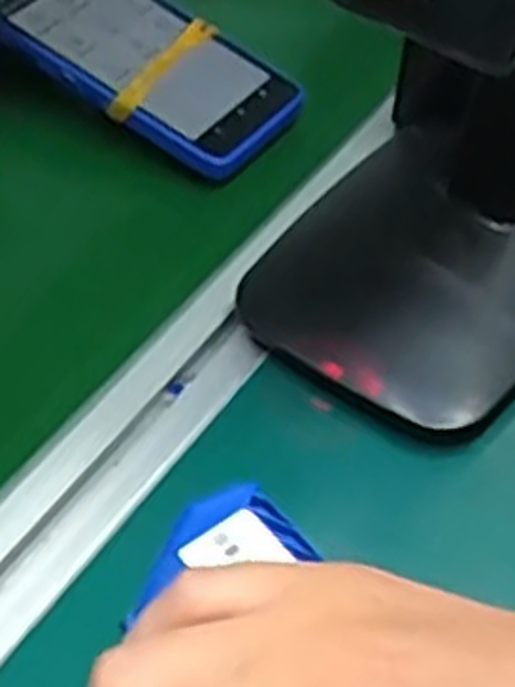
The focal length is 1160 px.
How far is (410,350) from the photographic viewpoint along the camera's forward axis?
473mm

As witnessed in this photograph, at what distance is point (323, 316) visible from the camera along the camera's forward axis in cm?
48.1

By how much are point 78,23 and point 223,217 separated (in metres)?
0.23

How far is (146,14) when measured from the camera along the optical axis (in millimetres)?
586

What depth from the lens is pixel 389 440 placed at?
0.45 meters

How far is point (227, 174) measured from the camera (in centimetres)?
54.6

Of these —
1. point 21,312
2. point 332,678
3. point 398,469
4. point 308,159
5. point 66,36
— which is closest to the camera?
point 332,678

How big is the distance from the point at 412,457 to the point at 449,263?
9.1 cm

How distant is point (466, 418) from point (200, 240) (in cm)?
38.8

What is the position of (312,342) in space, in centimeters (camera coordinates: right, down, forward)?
(2.3, 0.0, 47.6)

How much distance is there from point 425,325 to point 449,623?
24.3 centimetres

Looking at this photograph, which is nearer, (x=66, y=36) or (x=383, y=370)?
(x=383, y=370)

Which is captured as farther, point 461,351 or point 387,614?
point 461,351

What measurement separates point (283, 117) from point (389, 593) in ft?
1.19

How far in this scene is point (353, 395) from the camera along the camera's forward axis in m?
0.45

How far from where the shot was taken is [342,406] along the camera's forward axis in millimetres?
455

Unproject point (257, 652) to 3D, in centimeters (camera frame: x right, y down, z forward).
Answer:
(0.0, 6.3, 23.4)

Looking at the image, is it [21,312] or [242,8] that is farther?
[21,312]

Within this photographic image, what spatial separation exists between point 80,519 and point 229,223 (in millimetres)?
398

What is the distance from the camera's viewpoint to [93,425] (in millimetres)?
487

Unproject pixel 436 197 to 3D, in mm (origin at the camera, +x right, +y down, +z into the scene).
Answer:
(80, -65, 512)

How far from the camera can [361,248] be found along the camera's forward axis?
497 mm

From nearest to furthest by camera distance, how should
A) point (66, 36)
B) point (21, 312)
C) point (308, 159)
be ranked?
point (66, 36) < point (308, 159) < point (21, 312)
